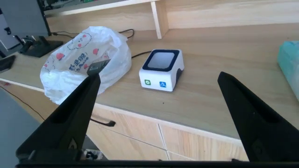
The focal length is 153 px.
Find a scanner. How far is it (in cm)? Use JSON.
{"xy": [160, 70], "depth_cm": 37.8}
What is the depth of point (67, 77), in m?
0.42
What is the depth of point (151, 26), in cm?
72.9
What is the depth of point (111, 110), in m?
0.41
